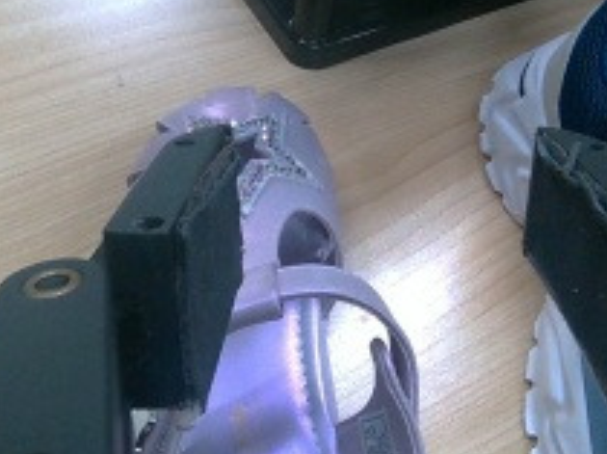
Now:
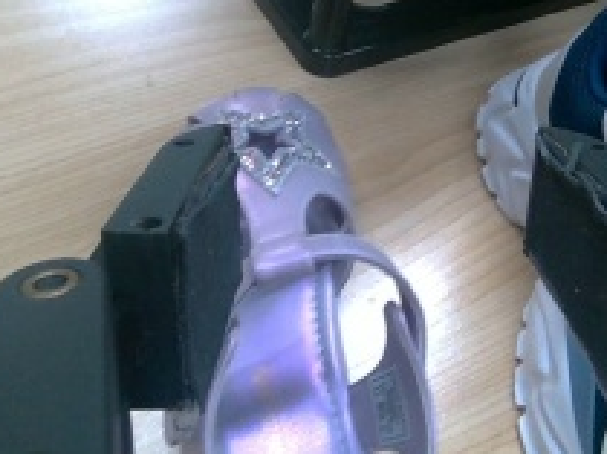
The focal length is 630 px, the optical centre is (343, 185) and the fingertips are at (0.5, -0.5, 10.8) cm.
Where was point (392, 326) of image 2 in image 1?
[379, 369]
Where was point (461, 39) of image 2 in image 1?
[461, 21]
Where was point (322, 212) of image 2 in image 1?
[306, 226]
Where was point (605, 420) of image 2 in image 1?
out of view
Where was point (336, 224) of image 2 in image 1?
[324, 238]
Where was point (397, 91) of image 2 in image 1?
[392, 81]
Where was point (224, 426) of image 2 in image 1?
out of view
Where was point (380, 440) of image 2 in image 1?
out of view
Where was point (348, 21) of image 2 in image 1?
[335, 7]
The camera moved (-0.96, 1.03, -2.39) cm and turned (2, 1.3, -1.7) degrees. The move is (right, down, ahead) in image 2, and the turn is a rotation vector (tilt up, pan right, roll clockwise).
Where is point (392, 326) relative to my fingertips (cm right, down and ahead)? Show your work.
Match in image 1: (379, 369)
Lens distortion: small
Without the rotation = (379, 369) rotated by (-2, -1.3, 1.7) degrees = (359, 394)
Disparity in y = 394 − 326 = 68 px
Pixels from centre = 394 − 185 = 209 px
Depth = (focal length × move down − pixels from centre × move ahead) / disparity = (630 × 1.03 − 209 × (-2.39)) / 68 = (648.9 − (-499.51)) / 68 = 1148.41 / 68 = 16.9 cm
Right of the camera = (x − centre x) × depth / focal length = (392 − 343) × 16.9 / 630 = 1.3 cm
Down from the camera = (y − centre y) × depth / focal length = (326 − 185) × 16.9 / 630 = 3.8 cm
Offset = (right, down, depth) − fingertips = (1.3, 3.8, 16.9) − (0.5, -0.5, 10.8) = (0.8, 4.3, 6.1) cm
If I closed now, would that point be between the fingertips? no
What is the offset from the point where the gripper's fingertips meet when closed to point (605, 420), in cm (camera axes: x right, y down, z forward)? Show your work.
Match in image 1: out of view, so can't triangulate
Depth by eye ≈ 18.4 cm
Right of the camera = (x − centre x) × depth / focal length = (605 − 343) × 18.4 / 630 = 7.7 cm
Down from the camera = (y − centre y) × depth / focal length = (420 − 185) × 18.4 / 630 = 6.9 cm
Offset = (right, down, depth) − fingertips = (7.7, 6.9, 18.4) − (0.5, -0.5, 10.8) = (7.2, 7.4, 7.6) cm
If I closed now, would that point be between the fingertips? no
